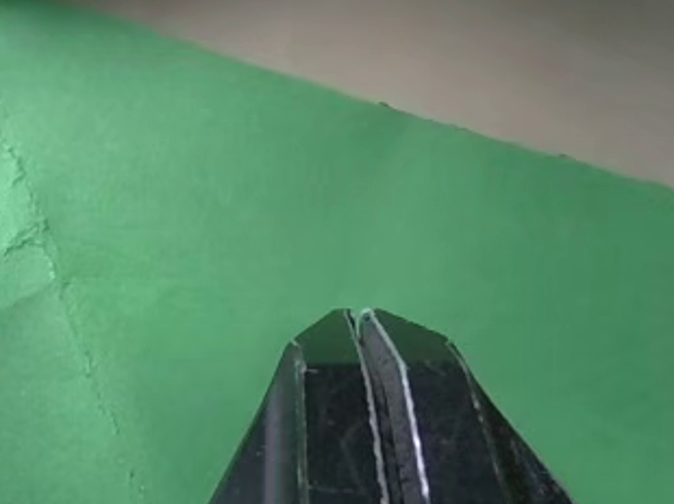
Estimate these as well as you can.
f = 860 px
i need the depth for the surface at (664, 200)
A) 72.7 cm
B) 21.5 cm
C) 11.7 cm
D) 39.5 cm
C
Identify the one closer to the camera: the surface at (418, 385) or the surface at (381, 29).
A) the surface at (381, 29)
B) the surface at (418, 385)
B
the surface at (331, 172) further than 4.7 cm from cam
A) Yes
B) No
A
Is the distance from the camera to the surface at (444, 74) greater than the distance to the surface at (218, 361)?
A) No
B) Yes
B
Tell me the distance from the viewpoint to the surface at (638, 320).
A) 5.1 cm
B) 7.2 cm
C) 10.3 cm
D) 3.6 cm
C
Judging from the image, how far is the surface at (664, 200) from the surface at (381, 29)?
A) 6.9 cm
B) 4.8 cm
B
